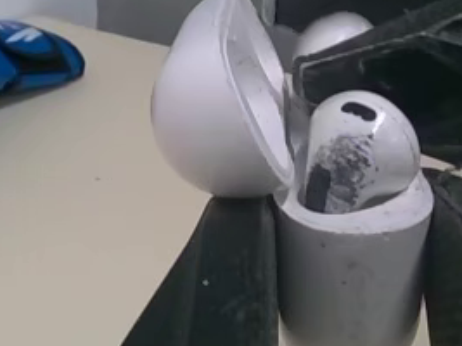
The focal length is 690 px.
Which way should the small white earbud @ (364,144) slide to get closer to the centre of the photo, right or left? Left.
A card covers exactly one half of the image, right or left. Which half must it be if the small white earbud @ (364,144) is hidden? Right.
